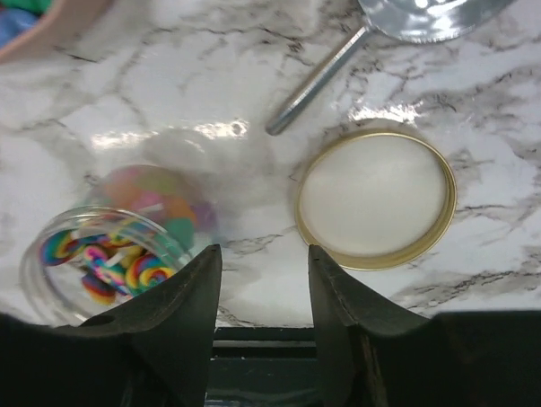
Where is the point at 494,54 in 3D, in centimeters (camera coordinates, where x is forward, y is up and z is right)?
(15.7, 6.8, 10.2)

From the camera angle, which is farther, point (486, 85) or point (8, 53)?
point (486, 85)

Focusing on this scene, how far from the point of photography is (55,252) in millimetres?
168

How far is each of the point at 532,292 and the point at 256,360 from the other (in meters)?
0.203

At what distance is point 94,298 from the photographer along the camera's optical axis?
0.192 metres

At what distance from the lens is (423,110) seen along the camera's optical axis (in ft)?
0.566

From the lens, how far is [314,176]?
0.642ft

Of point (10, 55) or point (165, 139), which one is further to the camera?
point (165, 139)

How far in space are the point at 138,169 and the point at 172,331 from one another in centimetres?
14.3

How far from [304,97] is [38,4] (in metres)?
0.119

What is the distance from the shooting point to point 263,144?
0.189m

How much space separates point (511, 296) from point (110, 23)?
28.1 centimetres

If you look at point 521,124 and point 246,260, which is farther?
point 246,260

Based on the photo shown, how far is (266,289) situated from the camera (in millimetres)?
240

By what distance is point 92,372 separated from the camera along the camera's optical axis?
0.051 metres

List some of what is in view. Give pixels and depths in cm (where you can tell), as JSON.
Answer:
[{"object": "metal spoon", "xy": [411, 9], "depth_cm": 15.0}, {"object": "small glass jar", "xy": [107, 252]}]

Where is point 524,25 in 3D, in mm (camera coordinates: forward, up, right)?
(151, 78, 111)

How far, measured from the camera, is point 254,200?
0.678 feet
